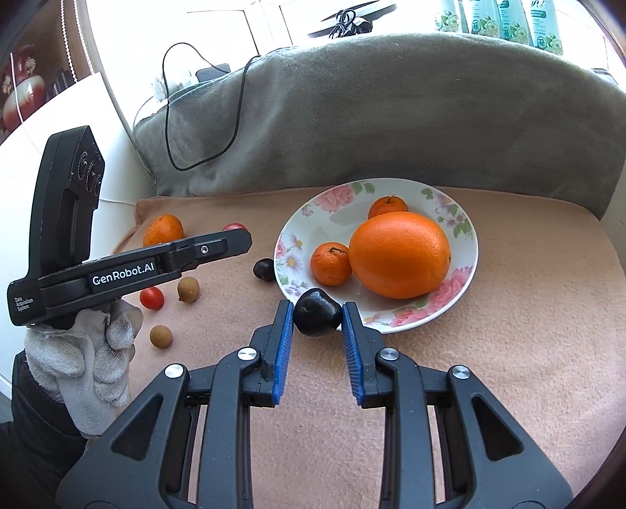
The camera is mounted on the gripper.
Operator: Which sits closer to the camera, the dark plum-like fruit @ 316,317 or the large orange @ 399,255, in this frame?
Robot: the dark plum-like fruit
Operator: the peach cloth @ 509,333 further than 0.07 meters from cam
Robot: yes
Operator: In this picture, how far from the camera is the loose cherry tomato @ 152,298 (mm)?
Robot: 243 millimeters
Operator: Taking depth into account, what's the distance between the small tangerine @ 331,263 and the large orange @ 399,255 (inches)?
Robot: 2.4 inches
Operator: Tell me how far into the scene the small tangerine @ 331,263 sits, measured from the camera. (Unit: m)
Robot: 0.191 meters
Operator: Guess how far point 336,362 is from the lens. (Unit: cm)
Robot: 16.3 centimeters
